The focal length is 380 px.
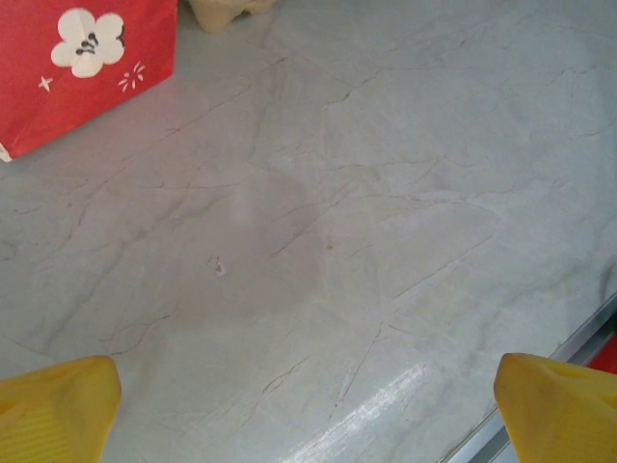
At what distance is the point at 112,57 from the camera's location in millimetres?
189

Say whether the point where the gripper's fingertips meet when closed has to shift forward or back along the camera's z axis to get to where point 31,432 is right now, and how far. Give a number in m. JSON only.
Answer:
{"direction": "back", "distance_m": 0.028}

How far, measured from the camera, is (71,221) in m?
0.205

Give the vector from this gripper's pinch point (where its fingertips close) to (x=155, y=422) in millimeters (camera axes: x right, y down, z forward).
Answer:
(-75, 61, 96)

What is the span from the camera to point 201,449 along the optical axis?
0.628 feet

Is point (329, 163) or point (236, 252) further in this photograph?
point (329, 163)

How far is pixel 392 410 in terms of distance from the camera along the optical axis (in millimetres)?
224

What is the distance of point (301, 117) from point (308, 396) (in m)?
0.182

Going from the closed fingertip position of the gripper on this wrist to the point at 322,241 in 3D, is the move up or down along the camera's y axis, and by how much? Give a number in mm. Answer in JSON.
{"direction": "up", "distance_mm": 29}

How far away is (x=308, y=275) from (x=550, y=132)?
26.9 cm

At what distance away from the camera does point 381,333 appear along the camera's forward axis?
0.776ft

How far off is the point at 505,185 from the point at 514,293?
0.287ft

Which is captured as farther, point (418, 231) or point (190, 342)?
point (418, 231)

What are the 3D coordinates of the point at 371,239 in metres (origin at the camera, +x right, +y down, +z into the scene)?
(0.046, 0.005, 0.254)

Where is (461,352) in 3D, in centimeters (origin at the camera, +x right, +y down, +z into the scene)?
(10.4, 7.9, 24.8)

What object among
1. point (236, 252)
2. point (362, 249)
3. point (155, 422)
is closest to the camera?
point (155, 422)

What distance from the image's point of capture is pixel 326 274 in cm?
23.8

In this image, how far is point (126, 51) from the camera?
194 mm

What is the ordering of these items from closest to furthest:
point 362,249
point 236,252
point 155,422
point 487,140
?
point 155,422 → point 236,252 → point 362,249 → point 487,140

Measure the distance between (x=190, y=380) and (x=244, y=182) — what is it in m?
0.119

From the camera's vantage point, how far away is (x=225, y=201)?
23.3 centimetres

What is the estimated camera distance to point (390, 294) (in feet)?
0.807

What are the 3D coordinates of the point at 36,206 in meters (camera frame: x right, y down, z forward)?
(-0.144, -0.014, 0.202)

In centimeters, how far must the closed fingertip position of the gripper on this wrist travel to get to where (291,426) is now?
13.4

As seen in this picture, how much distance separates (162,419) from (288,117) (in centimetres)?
19.9

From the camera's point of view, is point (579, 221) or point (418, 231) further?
point (579, 221)
